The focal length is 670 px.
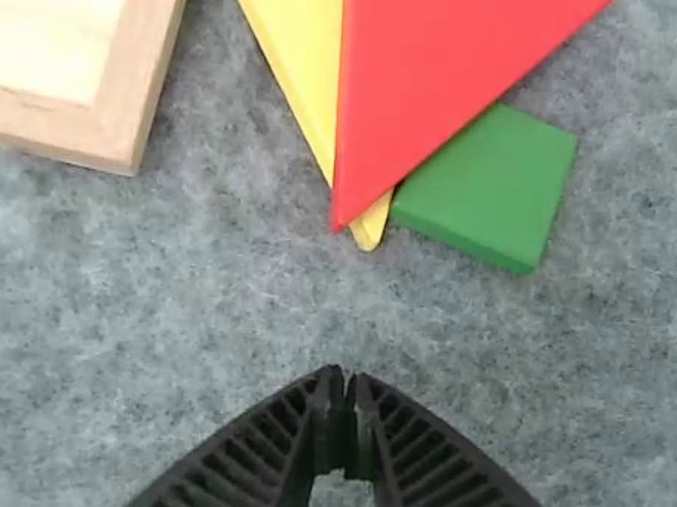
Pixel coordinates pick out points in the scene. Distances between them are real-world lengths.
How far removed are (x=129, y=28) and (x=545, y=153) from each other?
9.7 cm

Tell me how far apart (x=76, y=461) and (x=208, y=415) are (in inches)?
1.05

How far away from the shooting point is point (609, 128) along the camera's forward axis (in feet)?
0.563

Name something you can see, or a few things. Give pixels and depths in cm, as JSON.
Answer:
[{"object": "green square", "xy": [489, 189], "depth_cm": 15.4}, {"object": "red triangle", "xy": [429, 45], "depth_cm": 14.8}]

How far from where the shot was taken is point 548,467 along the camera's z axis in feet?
0.493

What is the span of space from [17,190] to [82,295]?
2.6 centimetres

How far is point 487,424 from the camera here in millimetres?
151

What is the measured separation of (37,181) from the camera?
0.486ft

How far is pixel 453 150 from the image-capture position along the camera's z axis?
153 mm

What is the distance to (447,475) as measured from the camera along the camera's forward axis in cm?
10.0

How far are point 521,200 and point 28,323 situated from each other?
110 mm

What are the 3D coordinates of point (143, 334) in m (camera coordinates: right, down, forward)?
(-0.041, 0.017, 0.145)

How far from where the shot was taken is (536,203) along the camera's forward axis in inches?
6.09

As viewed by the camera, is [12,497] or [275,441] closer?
[275,441]

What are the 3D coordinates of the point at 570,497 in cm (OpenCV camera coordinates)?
(5.3, 5.5, 15.0)

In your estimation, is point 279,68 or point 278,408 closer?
point 278,408

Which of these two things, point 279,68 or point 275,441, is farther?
point 279,68

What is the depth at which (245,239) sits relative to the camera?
152mm
